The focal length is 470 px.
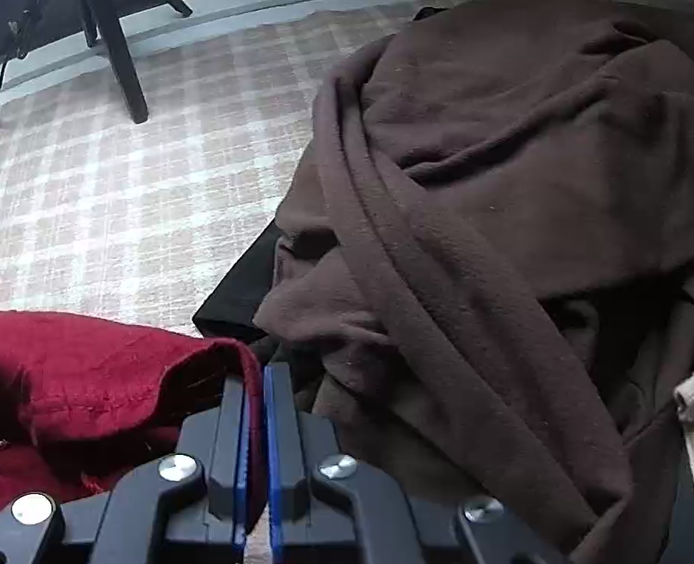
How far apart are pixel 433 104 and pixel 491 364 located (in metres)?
0.127

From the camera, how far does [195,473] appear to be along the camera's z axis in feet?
0.238

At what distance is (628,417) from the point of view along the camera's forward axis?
0.150 metres

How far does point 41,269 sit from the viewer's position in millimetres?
279

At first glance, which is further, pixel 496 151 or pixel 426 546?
pixel 496 151

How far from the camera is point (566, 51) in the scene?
0.191m

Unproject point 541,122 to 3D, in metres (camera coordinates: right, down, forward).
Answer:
(0.085, -0.065, 0.181)

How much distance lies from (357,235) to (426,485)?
97 millimetres

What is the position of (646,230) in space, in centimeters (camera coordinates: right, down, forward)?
(11.8, -1.7, 15.7)

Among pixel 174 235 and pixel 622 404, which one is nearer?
pixel 622 404

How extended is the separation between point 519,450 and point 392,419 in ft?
0.172

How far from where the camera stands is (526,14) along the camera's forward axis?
23.3 centimetres

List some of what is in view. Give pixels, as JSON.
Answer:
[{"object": "red garment", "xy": [42, 393]}]

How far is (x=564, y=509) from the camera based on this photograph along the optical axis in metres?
0.123

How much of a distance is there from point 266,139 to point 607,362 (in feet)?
0.893

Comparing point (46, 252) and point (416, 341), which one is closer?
point (416, 341)

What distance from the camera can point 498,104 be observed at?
0.198m

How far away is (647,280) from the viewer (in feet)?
0.508
